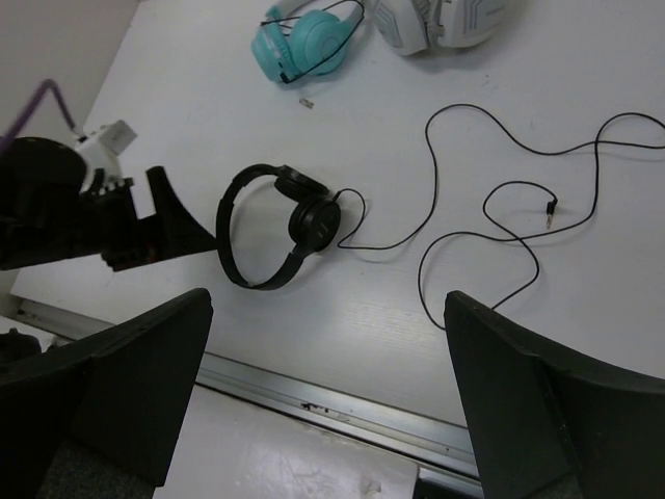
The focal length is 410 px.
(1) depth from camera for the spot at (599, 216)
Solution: Approximately 16 inches.
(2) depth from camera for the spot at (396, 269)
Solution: Approximately 19 inches.
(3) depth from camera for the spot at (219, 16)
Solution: Approximately 31 inches.
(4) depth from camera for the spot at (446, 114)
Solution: Approximately 20 inches.
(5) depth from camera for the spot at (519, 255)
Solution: Approximately 17 inches.
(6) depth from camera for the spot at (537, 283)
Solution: Approximately 16 inches.
